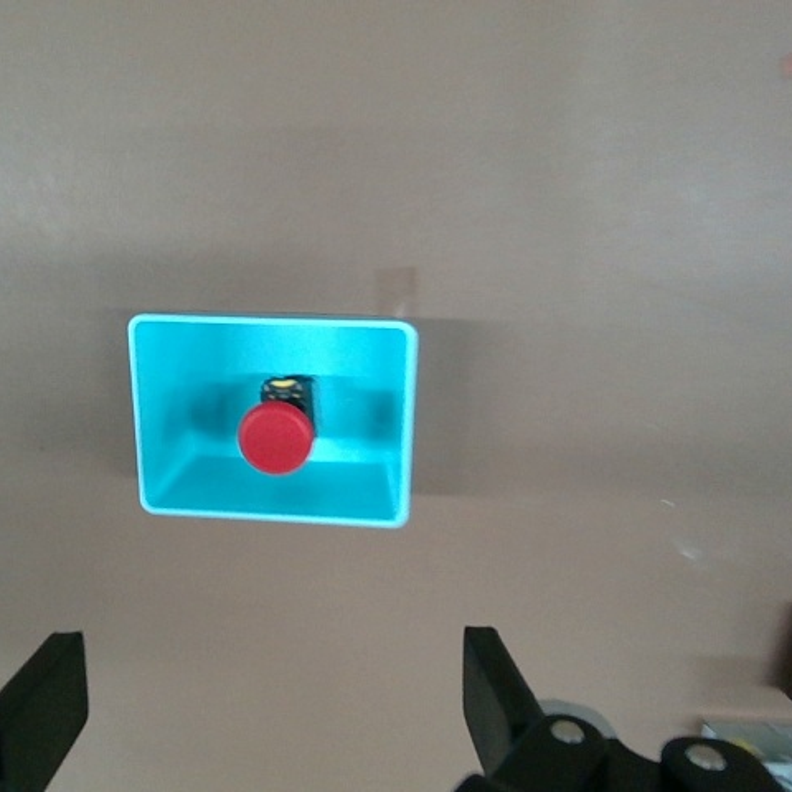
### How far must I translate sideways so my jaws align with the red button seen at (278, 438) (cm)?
Left: 1 cm

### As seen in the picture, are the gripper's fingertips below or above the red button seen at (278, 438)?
Below

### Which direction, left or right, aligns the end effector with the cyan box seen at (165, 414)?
Left

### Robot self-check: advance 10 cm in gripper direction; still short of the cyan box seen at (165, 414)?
Yes

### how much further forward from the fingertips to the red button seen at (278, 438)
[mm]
Roughly 160 mm

